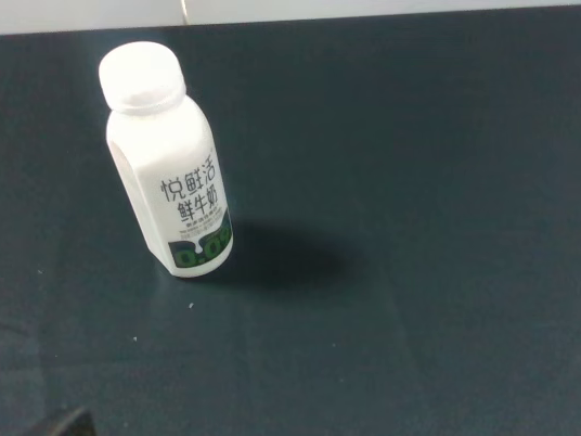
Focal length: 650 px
Q1. Looking at the picture, what's the actual width of the bottle, in inches? No need to be exact.
A1. 2

Q2. Tell me the distance from the viewpoint to the bottle. (Unit: inches) No need to be exact.
A2. 14

